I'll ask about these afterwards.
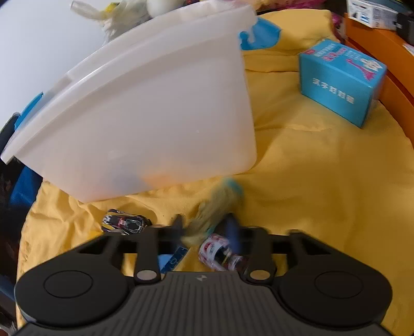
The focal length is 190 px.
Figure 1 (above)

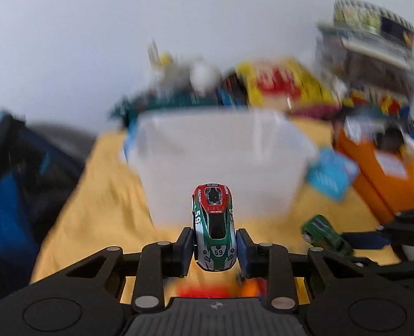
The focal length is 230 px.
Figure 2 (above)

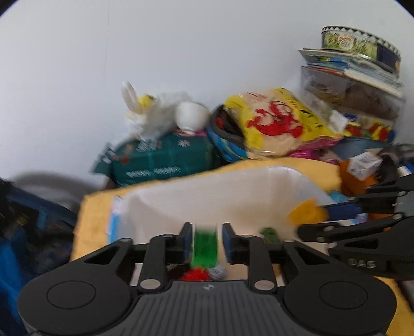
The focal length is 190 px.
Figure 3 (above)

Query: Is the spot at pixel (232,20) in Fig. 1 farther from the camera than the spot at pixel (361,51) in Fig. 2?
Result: no
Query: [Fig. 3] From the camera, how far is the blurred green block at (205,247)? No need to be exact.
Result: 134mm
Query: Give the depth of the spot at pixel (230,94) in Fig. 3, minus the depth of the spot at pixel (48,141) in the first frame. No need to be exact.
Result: 454mm
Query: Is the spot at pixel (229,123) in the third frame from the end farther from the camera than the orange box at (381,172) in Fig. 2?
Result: no
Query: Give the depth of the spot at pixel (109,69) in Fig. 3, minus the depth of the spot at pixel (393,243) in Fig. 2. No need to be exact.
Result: 310mm
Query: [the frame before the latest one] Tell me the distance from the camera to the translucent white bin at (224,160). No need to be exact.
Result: 288mm
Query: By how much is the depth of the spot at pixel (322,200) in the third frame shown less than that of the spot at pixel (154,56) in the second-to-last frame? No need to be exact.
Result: 287mm
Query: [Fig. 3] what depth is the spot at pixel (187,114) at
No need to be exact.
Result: 489mm
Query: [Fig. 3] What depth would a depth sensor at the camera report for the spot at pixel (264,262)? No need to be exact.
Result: 75mm
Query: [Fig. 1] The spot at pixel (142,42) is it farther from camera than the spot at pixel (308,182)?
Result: no
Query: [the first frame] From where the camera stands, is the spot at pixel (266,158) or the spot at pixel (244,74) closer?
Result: the spot at pixel (244,74)
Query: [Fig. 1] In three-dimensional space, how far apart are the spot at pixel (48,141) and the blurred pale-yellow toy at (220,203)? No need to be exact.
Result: 157mm
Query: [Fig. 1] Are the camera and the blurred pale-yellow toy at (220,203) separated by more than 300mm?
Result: no
